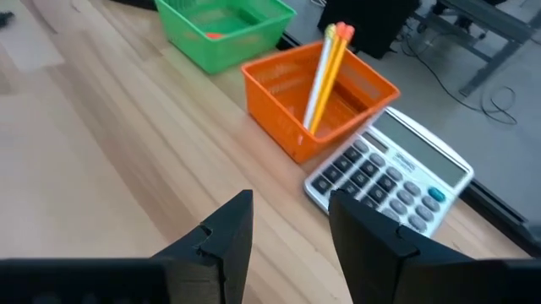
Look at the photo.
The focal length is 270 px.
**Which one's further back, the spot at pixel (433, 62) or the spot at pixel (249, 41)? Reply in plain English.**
Probably the spot at pixel (433, 62).

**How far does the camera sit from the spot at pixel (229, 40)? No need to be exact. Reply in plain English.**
The camera is 30 centimeters from the spot at pixel (229, 40).

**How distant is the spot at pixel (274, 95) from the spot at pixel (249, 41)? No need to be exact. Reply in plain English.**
Somewhere around 7 centimeters.

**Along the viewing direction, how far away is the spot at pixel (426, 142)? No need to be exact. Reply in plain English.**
Maybe 29 centimeters.

